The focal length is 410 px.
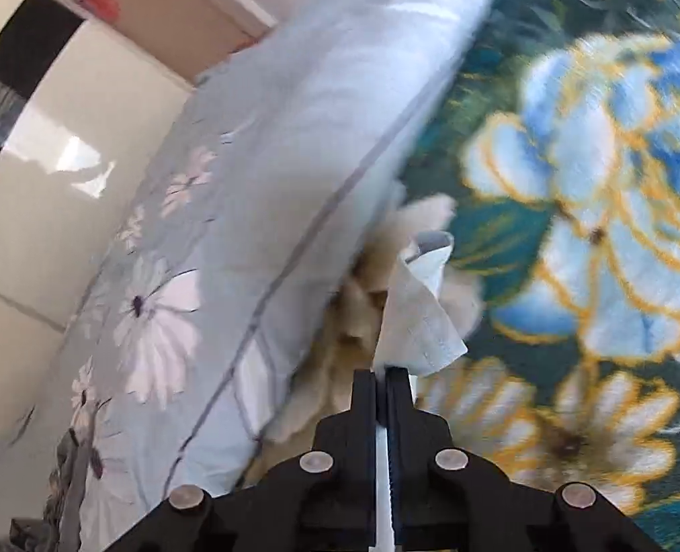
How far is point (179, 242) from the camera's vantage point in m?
0.489

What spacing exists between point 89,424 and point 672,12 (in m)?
0.810

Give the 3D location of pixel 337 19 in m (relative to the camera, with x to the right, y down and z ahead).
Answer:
(-0.007, -0.248, 0.344)

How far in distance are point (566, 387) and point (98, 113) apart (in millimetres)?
1404

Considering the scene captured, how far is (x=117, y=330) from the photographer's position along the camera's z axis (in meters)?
0.564

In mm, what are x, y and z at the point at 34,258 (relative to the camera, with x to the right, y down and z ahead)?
(-1019, -57, 1096)

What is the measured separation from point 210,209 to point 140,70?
3.366 feet

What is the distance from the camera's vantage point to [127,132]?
1.159 m

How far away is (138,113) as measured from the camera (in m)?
1.159

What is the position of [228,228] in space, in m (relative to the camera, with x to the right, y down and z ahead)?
(-0.076, -0.032, 0.271)

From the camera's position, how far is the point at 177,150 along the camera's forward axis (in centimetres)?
75.4

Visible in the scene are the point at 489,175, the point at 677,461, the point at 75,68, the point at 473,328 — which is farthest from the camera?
the point at 75,68

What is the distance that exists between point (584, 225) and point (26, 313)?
1538mm

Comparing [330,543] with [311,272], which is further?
[311,272]

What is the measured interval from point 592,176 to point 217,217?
247mm

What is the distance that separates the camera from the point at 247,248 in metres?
0.252

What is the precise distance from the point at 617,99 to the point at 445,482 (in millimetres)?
218

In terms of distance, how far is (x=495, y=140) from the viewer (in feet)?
0.757

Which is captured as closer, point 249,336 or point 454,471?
point 454,471

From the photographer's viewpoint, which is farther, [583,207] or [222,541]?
[583,207]

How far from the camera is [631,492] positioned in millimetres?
109

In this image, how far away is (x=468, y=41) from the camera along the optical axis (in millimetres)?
241

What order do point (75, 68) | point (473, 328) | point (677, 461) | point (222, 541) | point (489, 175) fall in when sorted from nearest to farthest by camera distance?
point (222, 541) < point (677, 461) < point (473, 328) < point (489, 175) < point (75, 68)
